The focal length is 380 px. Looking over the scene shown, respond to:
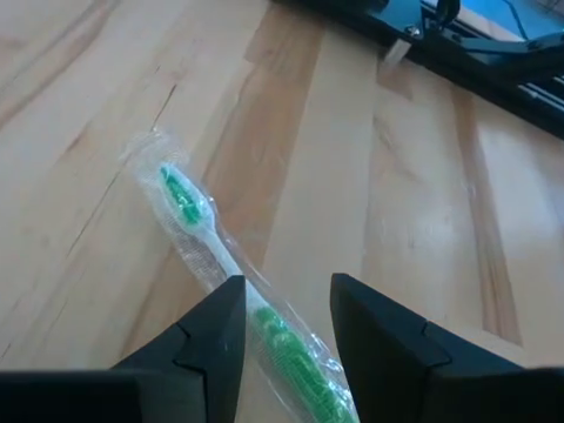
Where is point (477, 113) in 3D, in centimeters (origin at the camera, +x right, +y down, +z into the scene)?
(14.9, -7.5, 30.1)

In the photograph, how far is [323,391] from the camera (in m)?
0.13

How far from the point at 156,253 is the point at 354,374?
8.1 cm

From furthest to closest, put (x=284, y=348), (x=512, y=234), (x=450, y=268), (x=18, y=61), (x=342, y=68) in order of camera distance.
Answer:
1. (x=342, y=68)
2. (x=512, y=234)
3. (x=450, y=268)
4. (x=18, y=61)
5. (x=284, y=348)

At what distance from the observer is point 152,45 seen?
19.6 cm

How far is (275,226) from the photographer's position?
6.41 inches

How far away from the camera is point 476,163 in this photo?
0.844 ft

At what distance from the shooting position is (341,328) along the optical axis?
9.6cm

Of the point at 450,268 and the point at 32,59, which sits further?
the point at 450,268

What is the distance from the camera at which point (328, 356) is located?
0.14 metres

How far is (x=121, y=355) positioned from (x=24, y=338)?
1.09 inches

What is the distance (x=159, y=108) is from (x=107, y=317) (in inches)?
3.91

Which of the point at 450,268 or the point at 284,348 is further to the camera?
the point at 450,268

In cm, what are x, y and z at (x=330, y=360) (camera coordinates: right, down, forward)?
(1.7, 5.4, 13.8)

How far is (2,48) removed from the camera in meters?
0.16

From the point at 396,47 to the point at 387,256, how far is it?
176 millimetres

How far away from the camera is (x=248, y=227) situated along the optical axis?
15.7 cm
